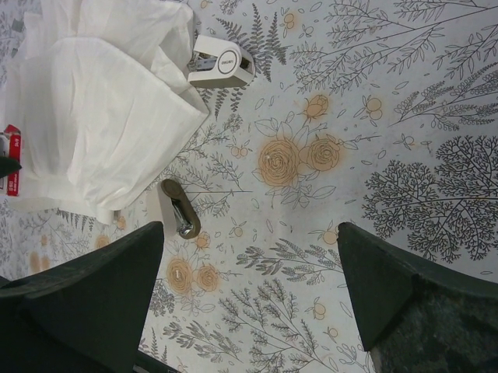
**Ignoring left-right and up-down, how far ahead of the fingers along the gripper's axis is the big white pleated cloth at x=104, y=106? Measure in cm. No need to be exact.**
The big white pleated cloth at x=104, y=106: 21 centimeters.

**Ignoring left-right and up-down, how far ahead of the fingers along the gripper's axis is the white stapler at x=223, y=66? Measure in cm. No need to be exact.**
The white stapler at x=223, y=66: 17 centimeters.

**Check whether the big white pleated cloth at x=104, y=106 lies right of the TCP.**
No

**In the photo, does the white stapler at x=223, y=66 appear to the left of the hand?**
Yes

